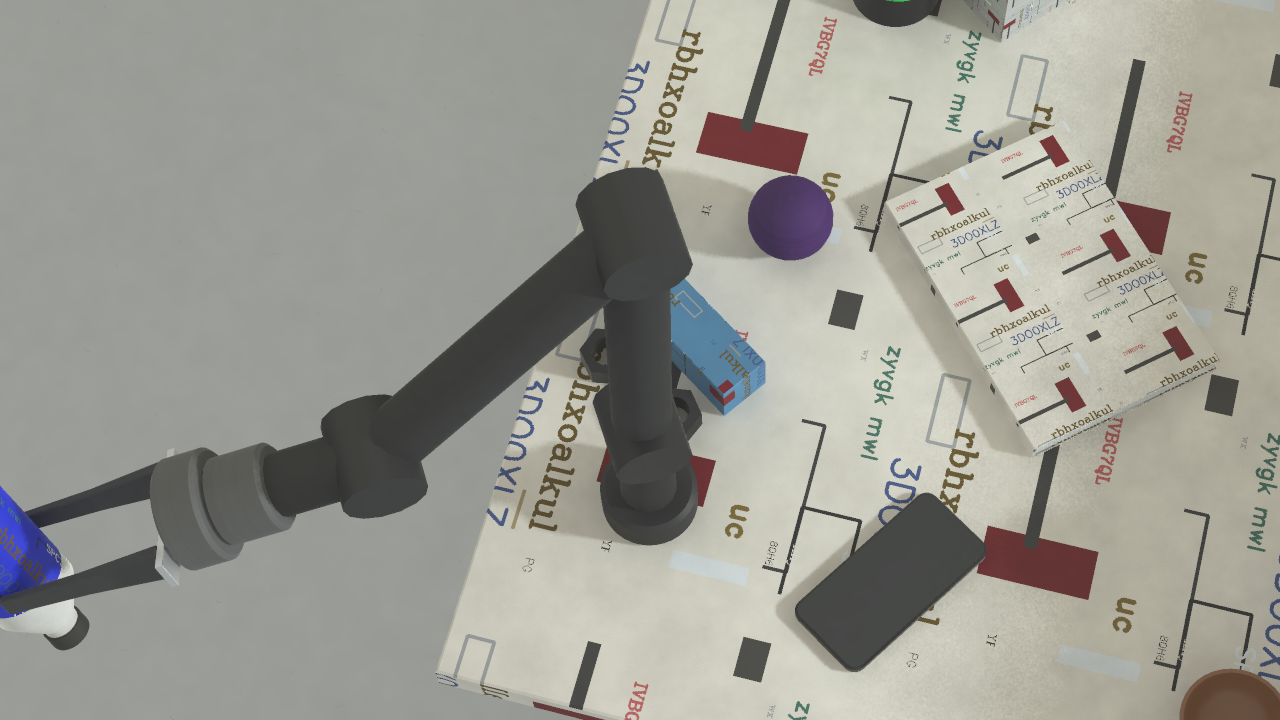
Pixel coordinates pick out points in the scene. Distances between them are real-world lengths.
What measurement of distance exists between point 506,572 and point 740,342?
257 millimetres

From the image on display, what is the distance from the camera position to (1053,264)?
2.015 m

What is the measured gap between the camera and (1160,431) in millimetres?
1970

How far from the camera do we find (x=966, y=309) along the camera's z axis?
78.82 inches

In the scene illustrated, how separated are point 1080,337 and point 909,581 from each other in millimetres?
245

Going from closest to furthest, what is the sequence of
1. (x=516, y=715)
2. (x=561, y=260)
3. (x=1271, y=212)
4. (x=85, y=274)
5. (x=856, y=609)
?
(x=561, y=260), (x=856, y=609), (x=1271, y=212), (x=516, y=715), (x=85, y=274)

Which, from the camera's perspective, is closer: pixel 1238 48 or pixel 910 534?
pixel 910 534

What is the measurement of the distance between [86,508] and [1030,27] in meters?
0.904

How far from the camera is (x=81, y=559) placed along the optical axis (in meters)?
2.653

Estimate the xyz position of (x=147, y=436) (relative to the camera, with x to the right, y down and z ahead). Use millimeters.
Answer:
(-532, 83, 2709)

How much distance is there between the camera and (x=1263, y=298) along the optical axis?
2.014 m

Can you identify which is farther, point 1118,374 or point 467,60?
point 467,60

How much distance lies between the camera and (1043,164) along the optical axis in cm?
205.3

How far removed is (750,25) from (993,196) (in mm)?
265

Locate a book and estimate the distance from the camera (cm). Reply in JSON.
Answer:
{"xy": [1049, 288], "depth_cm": 200.7}

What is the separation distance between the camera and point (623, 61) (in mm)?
2878

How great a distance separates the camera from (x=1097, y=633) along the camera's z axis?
1.904 m

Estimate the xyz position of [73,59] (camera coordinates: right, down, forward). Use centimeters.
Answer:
(-65.7, -34.9, 291.1)
